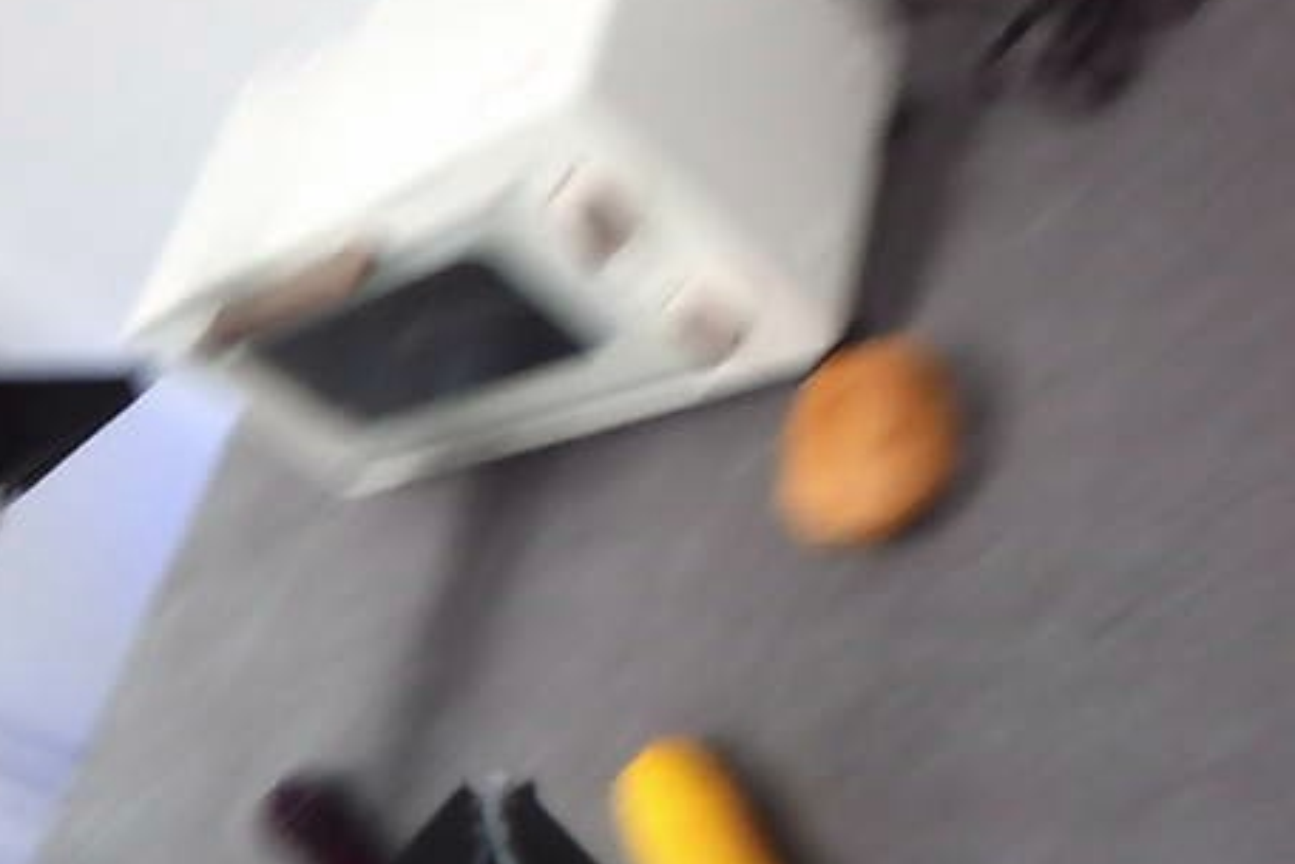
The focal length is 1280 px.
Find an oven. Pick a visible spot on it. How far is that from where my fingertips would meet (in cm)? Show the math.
Where the fingertips would meet: pixel (501, 813), depth ≈ 13.4 cm
Oven: pixel (538, 206), depth ≈ 54.0 cm
Forward = object depth − fingertip depth = 54.0 − 13.4 = 40.6 cm
Right of the fingertips ≈ 1.5 cm
Down from the fingertips ≈ -17.8 cm
Total distance = √(forward² + right² + down²) = √(40.6² + 1.5² + (-17.8)²) = 44.4 cm
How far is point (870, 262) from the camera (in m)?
0.631
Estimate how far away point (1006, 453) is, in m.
0.519
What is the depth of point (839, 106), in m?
0.607
